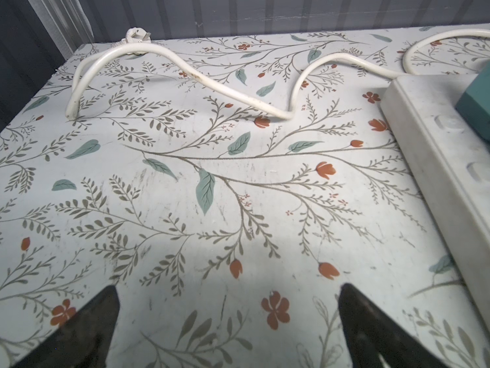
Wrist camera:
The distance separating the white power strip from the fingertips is 14 centimetres.
